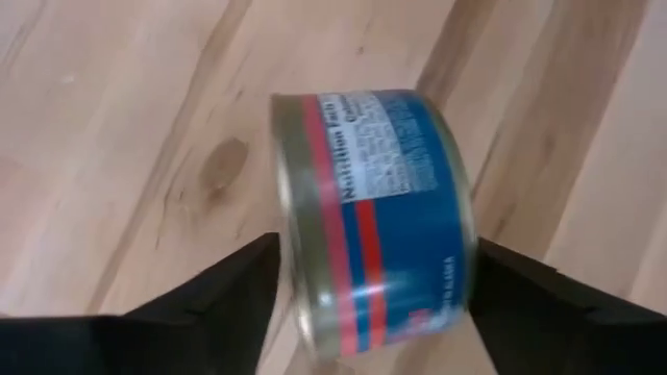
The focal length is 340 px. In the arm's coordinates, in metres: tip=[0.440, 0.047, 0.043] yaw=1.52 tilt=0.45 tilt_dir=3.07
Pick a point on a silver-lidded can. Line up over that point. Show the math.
Silver-lidded can: at (380, 239)
Spot straight below the gripper: (372, 244)
Error right in the image ~ -0.002 m
Error up in the image ~ 0.004 m
Image right, in the arm's axes = (cos(yaw), sin(yaw)) = (cos(1.52), sin(1.52)) = (0.051, 0.999)
Image up, in the arm's axes = (-sin(yaw), cos(yaw)) = (-0.999, 0.051)
Move = error right * image right + error up * image up = -0.002 * (0.051, 0.999) + 0.004 * (-0.999, 0.051) = (-0.004, -0.002) m
Goal = tip + move = (0.440, 0.047) + (-0.004, -0.002) = (0.436, 0.045) m
Length of the move = sqrt((-0.004)**2 + (-0.002)**2) = 0.004 m
Lined up already (within 0.02 m)? 0.004 < 0.02, so yes
